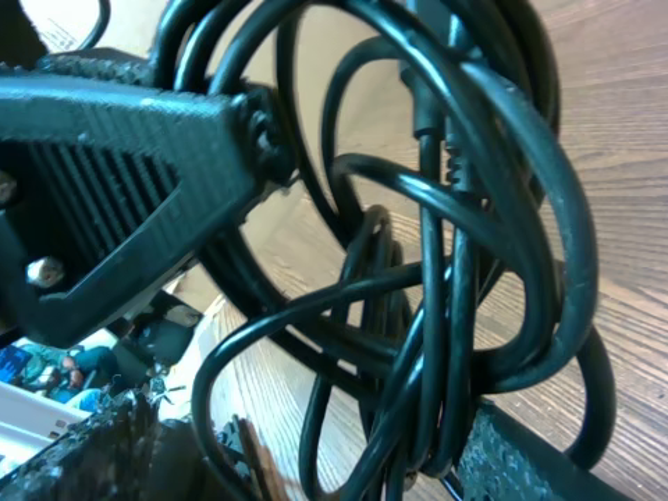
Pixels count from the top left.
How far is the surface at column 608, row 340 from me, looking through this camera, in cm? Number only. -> 32.8
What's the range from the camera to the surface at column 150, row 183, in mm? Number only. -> 78
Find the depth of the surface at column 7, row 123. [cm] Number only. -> 8.1
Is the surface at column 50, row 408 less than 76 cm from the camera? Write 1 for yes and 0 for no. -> 1
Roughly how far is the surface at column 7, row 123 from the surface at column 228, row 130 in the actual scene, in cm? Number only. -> 4.9
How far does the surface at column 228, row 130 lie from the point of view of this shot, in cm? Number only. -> 6.6
